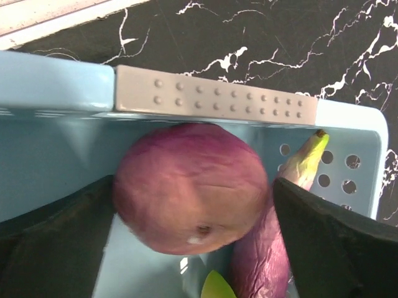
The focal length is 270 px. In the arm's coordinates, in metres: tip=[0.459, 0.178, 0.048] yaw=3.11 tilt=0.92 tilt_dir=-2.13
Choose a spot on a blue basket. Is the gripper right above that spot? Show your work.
Blue basket: pixel (27, 80)
Where the gripper would land: (194, 183)
Error right in the picture ≈ -0.077 m
Error up in the picture ≈ 0.045 m
Picture right, in the arm's axes = (cos(yaw), sin(yaw)) = (cos(3.11), sin(3.11)) = (-1.000, 0.032)
Picture up, in the arm's axes = (-sin(yaw), cos(yaw)) = (-0.032, -1.000)
Move = error right × picture right + error up × picture up = -0.077 × (-1.000, 0.032) + 0.045 × (-0.032, -1.000) = (0.076, -0.047) m
Goal = tip + move = (0.459, 0.178) + (0.076, -0.047) = (0.535, 0.131) m
Length of the move = √(0.076² + (-0.047)²) = 0.089 m
Lined up (within 0.02 m)? 0.089 ≥ 0.02, so no
